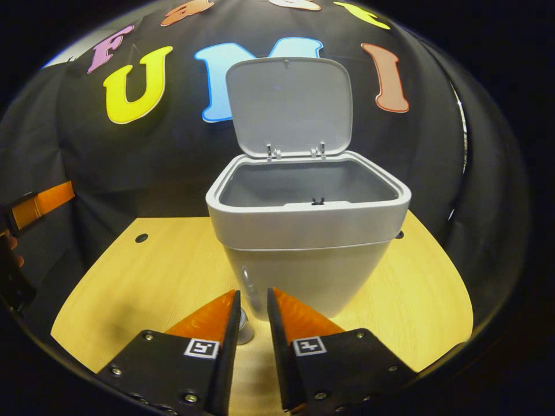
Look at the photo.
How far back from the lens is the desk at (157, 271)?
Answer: Maybe 39.5 cm.
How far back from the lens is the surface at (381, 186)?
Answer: Maybe 19.4 cm.
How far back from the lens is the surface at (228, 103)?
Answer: Maybe 37.8 cm.
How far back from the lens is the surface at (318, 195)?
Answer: Maybe 34.6 cm.
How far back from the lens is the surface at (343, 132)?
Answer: Maybe 26.8 cm.
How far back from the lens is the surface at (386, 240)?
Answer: Maybe 15.3 cm.
